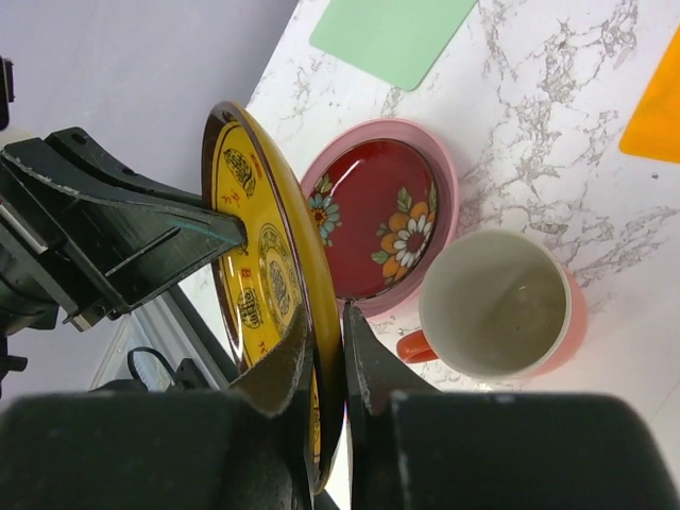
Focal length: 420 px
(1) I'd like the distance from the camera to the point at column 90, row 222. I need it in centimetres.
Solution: 21.8 centimetres.
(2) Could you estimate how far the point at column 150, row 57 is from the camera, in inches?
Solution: 22.1 inches.
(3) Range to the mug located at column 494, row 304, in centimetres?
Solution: 30.7 centimetres.
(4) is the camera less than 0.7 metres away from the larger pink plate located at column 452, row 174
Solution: Yep.
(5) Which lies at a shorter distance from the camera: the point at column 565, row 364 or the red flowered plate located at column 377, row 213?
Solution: The point at column 565, row 364.
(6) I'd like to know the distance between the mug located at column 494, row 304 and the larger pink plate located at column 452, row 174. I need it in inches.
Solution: 4.3 inches.
